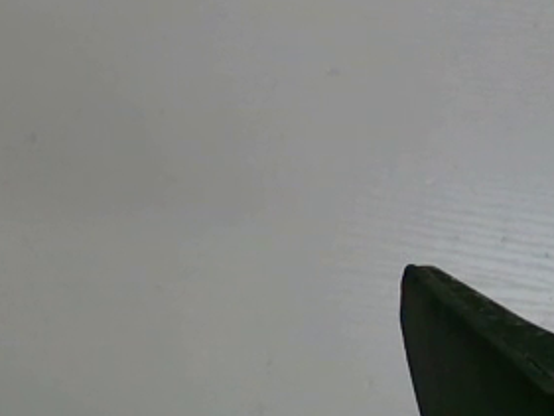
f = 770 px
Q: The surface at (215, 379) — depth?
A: Estimated at 14.1 in.
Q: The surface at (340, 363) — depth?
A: Estimated at 14.2 in.
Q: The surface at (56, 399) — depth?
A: Estimated at 14.0 in.
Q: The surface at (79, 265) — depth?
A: Estimated at 14.5 in.
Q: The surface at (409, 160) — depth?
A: Estimated at 15.1 in.
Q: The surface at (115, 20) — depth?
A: Estimated at 15.6 in.
